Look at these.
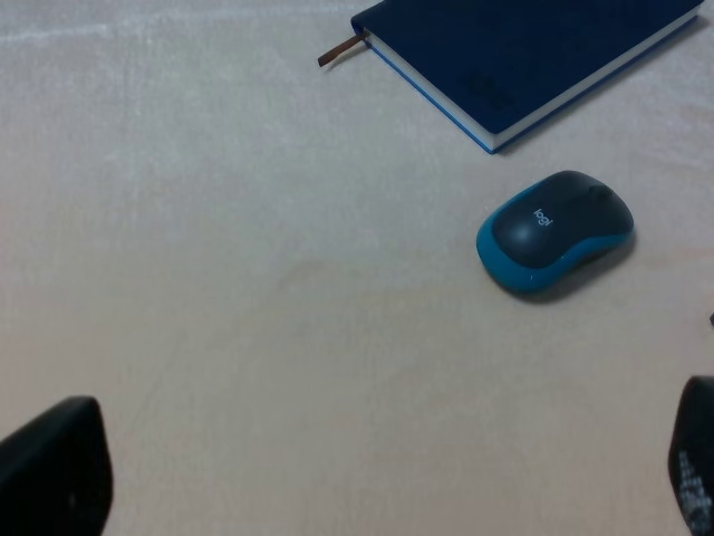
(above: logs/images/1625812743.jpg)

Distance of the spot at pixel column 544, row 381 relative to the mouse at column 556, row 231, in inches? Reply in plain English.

roughly 3.2 in

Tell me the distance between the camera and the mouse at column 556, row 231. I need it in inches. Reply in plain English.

It's about 14.9 in away.

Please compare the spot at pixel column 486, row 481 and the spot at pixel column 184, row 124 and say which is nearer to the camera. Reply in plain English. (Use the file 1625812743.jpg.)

The spot at pixel column 486, row 481, I think.

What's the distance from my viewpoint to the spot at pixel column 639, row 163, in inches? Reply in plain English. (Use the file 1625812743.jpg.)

17.3 in, roughly.

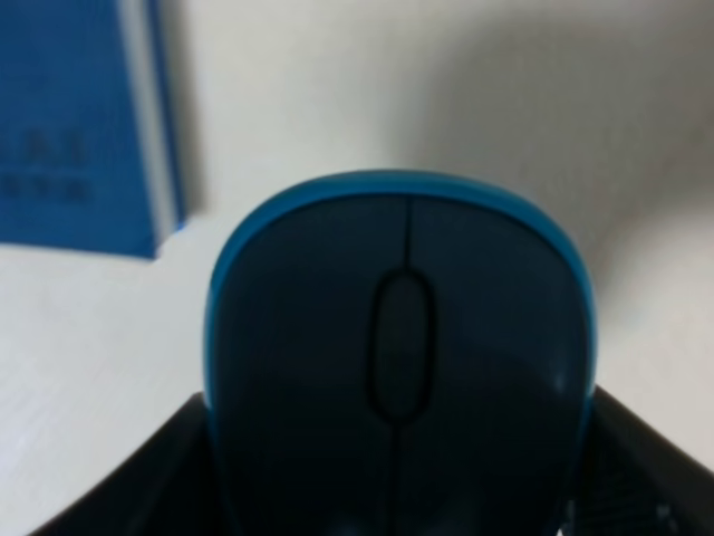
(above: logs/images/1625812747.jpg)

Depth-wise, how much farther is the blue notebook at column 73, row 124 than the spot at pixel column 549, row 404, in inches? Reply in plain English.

Looks like 2.8 in.

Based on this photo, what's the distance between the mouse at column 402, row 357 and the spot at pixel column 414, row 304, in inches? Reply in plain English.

Estimated: 0.3 in.

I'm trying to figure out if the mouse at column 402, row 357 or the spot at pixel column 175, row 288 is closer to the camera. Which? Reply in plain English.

The mouse at column 402, row 357 is the nearer one.

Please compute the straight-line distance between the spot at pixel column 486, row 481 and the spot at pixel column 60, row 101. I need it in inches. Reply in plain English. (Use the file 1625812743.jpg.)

I'd say 14.9 in.

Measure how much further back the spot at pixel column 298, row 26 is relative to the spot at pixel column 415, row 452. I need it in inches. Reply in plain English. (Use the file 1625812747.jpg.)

2.5 in.

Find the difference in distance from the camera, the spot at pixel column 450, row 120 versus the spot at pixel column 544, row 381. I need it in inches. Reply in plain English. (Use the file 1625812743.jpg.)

By about 3.8 in.

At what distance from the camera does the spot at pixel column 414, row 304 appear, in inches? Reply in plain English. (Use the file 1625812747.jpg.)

About 3.8 in from the camera.

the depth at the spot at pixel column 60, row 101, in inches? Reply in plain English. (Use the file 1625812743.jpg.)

The depth is 19.0 in.

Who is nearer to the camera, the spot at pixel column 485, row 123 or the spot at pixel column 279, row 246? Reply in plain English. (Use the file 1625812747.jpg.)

That's the spot at pixel column 279, row 246.

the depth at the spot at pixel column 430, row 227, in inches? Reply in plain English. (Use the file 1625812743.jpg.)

The depth is 16.5 in.

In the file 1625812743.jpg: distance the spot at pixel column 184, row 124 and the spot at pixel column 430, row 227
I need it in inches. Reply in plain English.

approx 7.3 in

